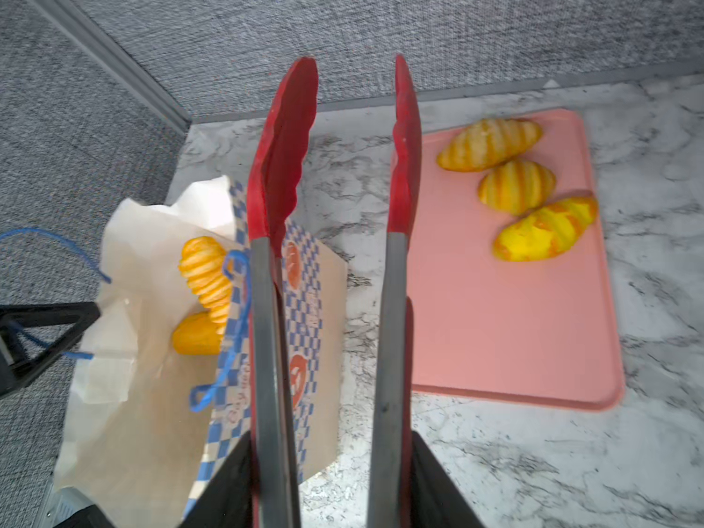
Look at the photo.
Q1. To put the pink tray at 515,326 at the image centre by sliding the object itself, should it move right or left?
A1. left

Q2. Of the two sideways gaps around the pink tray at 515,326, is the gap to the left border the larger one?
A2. yes

